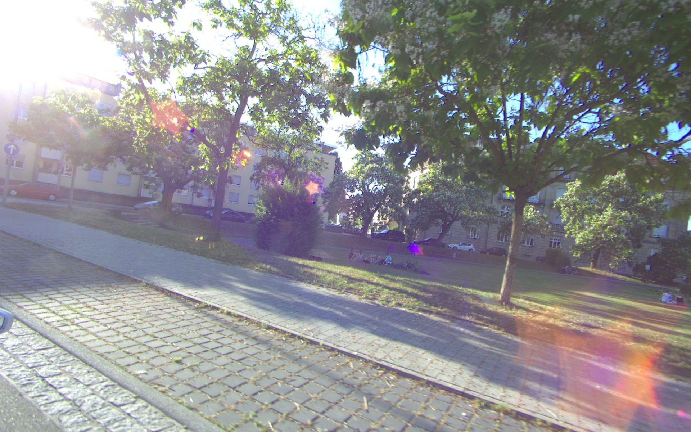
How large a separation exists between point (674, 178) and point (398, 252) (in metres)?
34.5

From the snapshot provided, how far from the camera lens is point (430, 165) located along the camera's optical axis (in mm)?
7684

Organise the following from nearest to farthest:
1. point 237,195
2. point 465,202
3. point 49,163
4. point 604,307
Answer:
point 604,307 → point 465,202 → point 49,163 → point 237,195

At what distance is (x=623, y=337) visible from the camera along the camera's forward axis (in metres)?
5.79

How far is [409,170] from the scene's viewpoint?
7732 millimetres

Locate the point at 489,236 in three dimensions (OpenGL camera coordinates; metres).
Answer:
(25.14, -1.89, -62.77)

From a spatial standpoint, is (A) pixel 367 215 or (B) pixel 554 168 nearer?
(B) pixel 554 168

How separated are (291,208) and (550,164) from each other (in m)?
8.39

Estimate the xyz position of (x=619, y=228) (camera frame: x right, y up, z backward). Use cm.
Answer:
(3047, -29, -3972)

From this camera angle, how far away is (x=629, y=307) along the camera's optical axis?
62.2ft

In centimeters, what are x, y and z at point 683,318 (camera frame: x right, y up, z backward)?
(1675, -445, -1766)

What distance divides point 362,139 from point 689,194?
4.93m

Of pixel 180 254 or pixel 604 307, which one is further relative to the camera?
pixel 604 307

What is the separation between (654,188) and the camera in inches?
225

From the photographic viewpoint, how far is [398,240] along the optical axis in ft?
162

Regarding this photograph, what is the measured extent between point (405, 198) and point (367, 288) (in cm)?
3341

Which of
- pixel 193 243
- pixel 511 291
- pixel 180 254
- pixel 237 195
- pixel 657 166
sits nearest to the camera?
pixel 657 166

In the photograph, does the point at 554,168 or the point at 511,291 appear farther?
the point at 511,291

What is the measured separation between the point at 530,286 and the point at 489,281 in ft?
8.98

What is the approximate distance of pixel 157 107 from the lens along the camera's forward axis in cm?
1053

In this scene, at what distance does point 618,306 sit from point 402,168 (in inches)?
704

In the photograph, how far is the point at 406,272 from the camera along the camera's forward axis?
67.5ft

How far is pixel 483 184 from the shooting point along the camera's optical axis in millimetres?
7057
